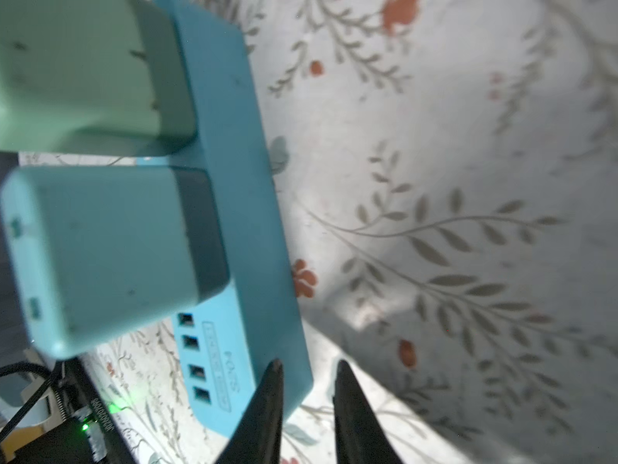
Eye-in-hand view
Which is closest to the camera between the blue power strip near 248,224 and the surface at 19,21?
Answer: That would be the surface at 19,21.
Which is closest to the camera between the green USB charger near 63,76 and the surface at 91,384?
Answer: That would be the green USB charger near 63,76.
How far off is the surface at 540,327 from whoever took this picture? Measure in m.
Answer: Approximately 0.070 metres.
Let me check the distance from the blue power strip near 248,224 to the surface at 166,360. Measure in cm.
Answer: Best guess: 15.6 centimetres.
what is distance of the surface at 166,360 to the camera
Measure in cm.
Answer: It's 19.3 centimetres away.
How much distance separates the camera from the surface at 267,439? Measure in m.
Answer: Depth: 0.067 metres.
